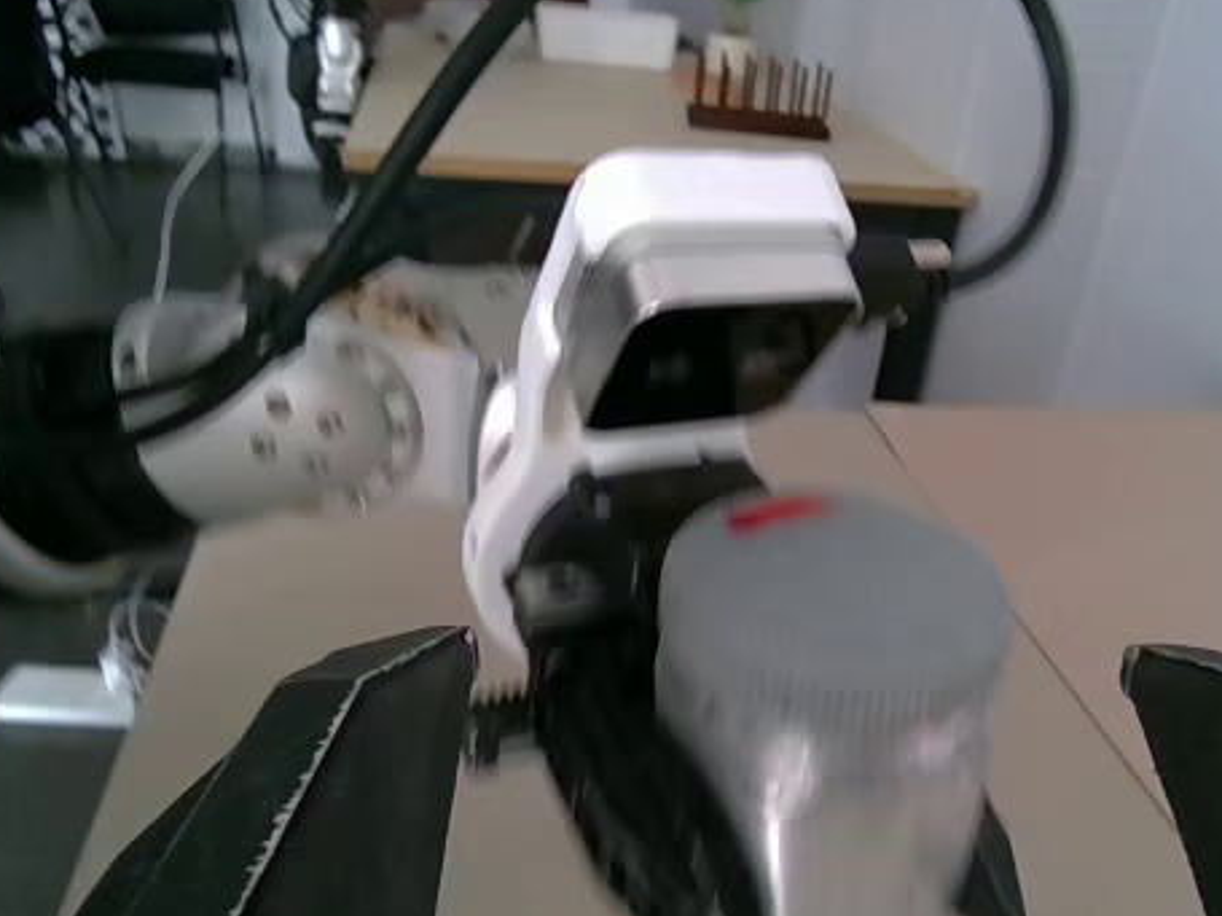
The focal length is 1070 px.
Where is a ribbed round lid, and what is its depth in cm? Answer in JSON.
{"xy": [828, 608], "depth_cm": 13.7}
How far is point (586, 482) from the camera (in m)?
0.189
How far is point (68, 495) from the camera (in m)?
0.260
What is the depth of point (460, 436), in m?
0.268
